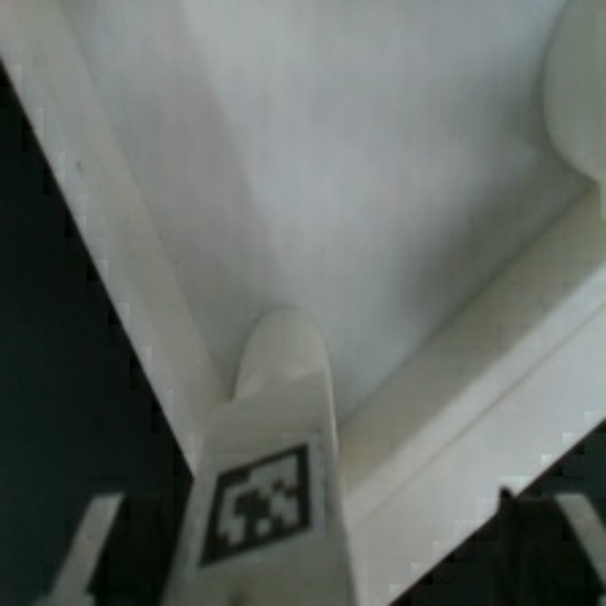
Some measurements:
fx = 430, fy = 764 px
Question: What distance separates point (434, 342) from the camera?
Answer: The distance between the lens and point (434, 342) is 0.150 meters.

Question: Point (434, 342) and point (44, 225): distance?
Answer: The distance from point (434, 342) to point (44, 225) is 0.135 meters.

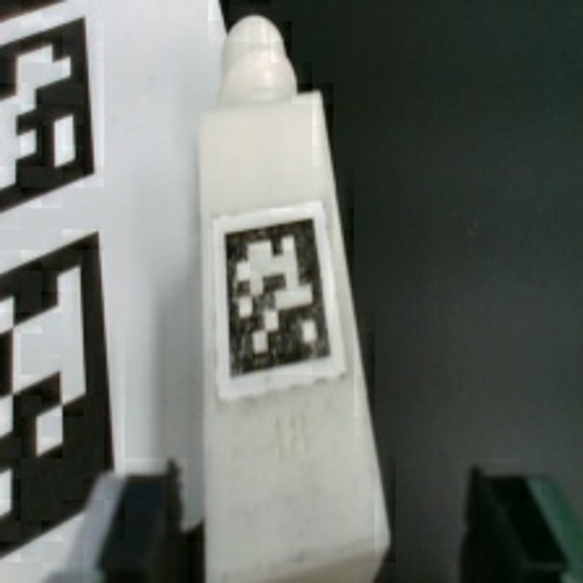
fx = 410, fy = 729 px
Question: What distance separates point (45, 160) from the camera?
Answer: The distance between the lens and point (45, 160) is 0.135 meters.

Question: Point (45, 160) and point (40, 495): distance?
Answer: The distance from point (45, 160) to point (40, 495) is 0.066 meters.

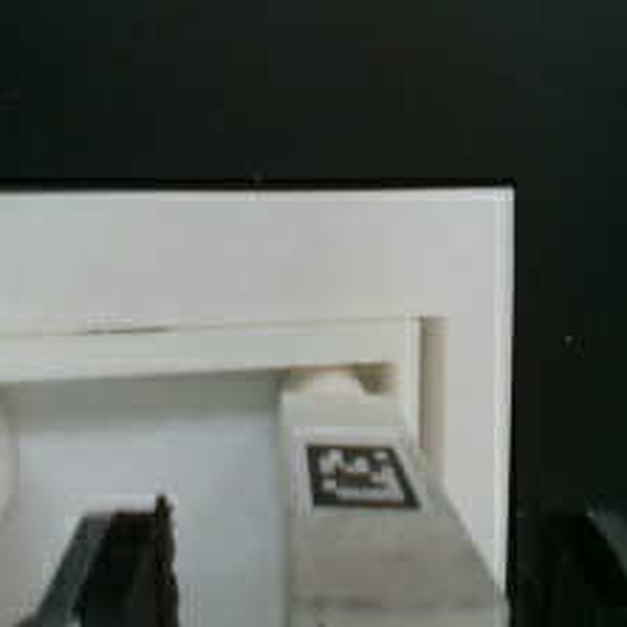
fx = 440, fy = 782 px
Question: What distance separates point (481, 405) from the camera?
Answer: The distance between the lens and point (481, 405) is 0.134 meters.

Question: Point (244, 410) and point (577, 230): distance?
Answer: The distance from point (244, 410) to point (577, 230) is 0.125 meters.

